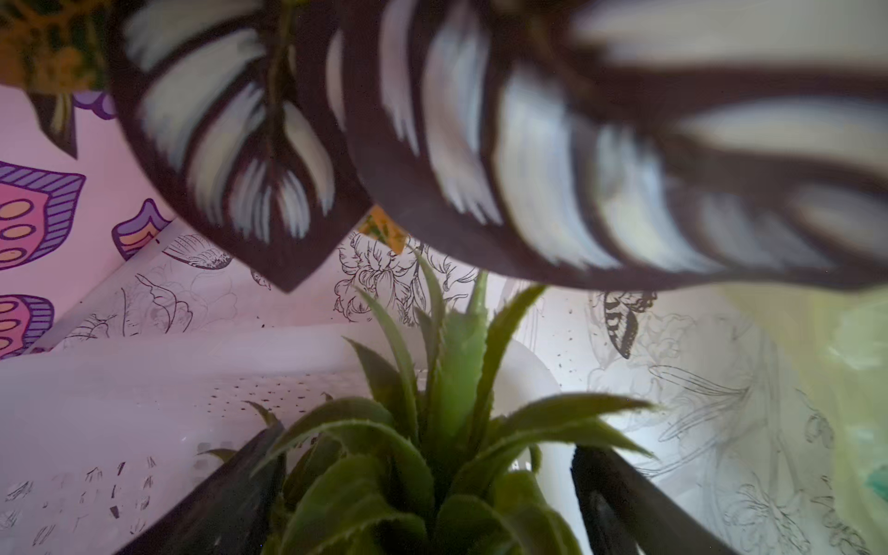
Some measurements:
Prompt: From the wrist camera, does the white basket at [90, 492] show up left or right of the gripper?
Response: left

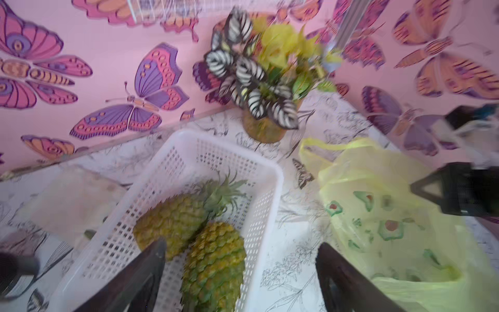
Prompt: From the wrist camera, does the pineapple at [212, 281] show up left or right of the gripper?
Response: left

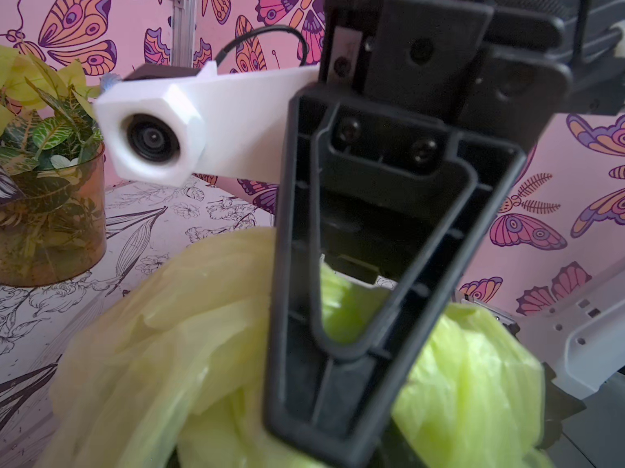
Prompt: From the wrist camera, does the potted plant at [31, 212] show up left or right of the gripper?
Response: left

